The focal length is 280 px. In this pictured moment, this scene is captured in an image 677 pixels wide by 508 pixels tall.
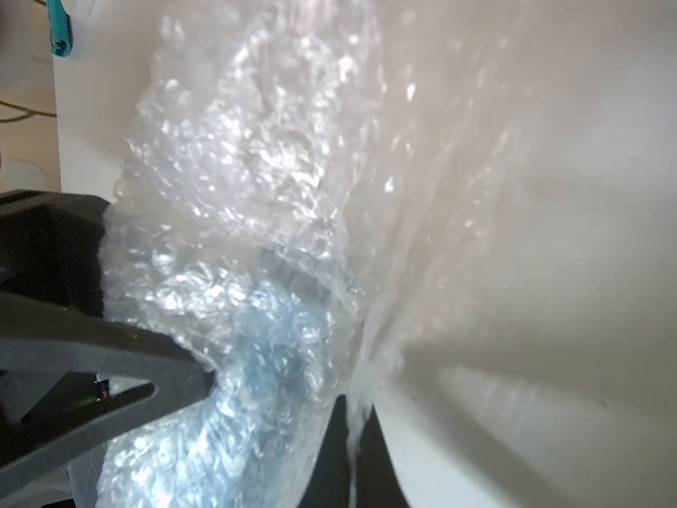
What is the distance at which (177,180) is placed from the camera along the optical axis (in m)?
0.09

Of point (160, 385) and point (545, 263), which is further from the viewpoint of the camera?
point (160, 385)

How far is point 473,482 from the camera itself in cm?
9.4

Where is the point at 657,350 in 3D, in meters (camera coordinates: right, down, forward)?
(0.072, 0.020, 0.062)

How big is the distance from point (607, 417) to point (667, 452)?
0.01 meters

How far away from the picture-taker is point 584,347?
7.1cm

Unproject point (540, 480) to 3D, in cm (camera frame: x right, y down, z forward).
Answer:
(5.9, 6.1, 8.1)

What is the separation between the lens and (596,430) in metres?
0.07

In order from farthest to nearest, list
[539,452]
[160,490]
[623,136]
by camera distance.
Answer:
1. [160,490]
2. [539,452]
3. [623,136]

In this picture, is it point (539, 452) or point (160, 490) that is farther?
point (160, 490)

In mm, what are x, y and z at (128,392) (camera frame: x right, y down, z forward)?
(-70, 43, 98)

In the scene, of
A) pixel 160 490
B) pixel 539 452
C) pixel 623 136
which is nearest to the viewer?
pixel 623 136

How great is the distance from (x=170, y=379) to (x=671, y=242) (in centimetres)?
13.9

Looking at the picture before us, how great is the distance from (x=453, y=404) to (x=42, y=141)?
65.8 centimetres

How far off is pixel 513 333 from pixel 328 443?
0.06 m

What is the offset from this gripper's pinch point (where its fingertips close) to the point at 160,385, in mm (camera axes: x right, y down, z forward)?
(-62, -9, 1)

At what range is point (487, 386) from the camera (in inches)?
3.45

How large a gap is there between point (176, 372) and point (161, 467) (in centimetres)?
4.6

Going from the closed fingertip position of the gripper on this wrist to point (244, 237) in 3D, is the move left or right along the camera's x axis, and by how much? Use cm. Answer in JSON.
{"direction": "left", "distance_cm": 3.3}

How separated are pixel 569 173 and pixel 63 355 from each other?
0.15 metres

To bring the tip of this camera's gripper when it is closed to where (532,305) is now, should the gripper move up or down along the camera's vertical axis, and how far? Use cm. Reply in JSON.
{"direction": "up", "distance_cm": 3.6}

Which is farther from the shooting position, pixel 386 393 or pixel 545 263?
pixel 386 393

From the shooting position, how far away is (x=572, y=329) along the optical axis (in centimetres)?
7.2

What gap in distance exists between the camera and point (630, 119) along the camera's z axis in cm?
5.9

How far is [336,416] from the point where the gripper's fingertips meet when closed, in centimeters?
1.4

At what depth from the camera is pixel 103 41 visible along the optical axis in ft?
0.82

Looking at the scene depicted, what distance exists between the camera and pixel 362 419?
8.1 centimetres
